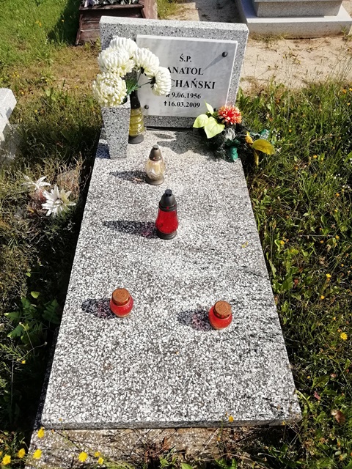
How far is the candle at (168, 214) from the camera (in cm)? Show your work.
Edge pixels: (166, 189), (166, 239)
Physical span ~ 20.5 cm
Apparent span = 239 - 189 = 50 px
Focal length ~ 350 px
Depth = focal length * physical span / apparent span = 350 * 20.5 / 50 = 143.5 cm
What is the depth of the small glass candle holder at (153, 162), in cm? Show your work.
Edge pixels: (157, 145), (153, 185)
Physical span ~ 19.2 cm
Apparent span = sqrt((157 - 153)**2 + (185 - 145)**2) = 40 px
Depth = focal length * physical span / apparent span = 350 * 19.2 / 40 = 168.0 cm
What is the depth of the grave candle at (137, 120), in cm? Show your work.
Edge pixels: (136, 90), (134, 143)
Physical span ~ 27.9 cm
Apparent span = sqrt((136 - 134)**2 + (143 - 90)**2) = 53 px
Depth = focal length * physical span / apparent span = 350 * 27.9 / 53 = 184.2 cm
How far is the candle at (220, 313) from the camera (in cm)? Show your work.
Edge pixels: (220, 300), (220, 329)
Physical span ~ 10.0 cm
Apparent span = 329 - 300 = 29 px
Depth = focal length * physical span / apparent span = 350 * 10.0 / 29 = 120.7 cm
